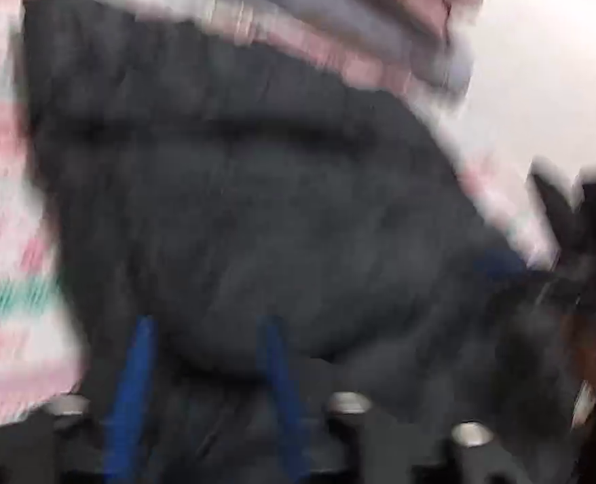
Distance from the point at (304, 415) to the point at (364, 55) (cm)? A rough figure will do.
Approximately 91 centimeters
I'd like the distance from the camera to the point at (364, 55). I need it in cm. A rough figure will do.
Approximately 86 centimeters
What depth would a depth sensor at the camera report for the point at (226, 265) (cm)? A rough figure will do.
Approximately 22 centimeters
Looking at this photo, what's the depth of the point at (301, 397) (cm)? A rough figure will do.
Approximately 9 centimeters
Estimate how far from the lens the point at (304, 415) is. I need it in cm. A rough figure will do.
Approximately 8 centimeters
